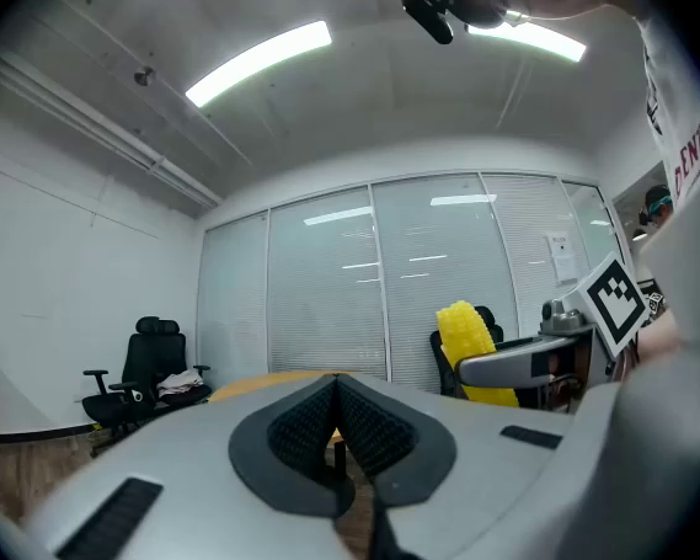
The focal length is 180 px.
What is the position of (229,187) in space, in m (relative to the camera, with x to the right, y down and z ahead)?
(-1.611, -1.273, 2.076)

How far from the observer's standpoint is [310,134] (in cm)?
196.7

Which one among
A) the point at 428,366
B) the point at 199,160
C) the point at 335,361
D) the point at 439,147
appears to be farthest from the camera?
the point at 199,160

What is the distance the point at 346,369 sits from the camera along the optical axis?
1407 mm

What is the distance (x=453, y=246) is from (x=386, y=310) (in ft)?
2.484

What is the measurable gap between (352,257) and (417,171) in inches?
41.69

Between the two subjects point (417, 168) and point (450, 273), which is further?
point (417, 168)

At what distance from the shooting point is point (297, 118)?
1946 millimetres

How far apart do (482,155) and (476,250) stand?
43.08 inches

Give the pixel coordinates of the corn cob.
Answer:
(468, 339)

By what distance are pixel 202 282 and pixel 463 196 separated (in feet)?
9.791

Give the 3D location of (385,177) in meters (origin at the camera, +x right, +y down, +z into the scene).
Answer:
(0.349, -0.971, 1.641)

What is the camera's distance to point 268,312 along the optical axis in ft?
5.373

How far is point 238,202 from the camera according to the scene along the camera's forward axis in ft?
6.507

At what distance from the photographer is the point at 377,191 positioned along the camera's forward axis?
5.409 ft

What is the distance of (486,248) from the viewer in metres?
1.367

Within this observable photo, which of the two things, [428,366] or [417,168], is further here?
[417,168]

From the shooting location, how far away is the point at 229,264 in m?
1.848
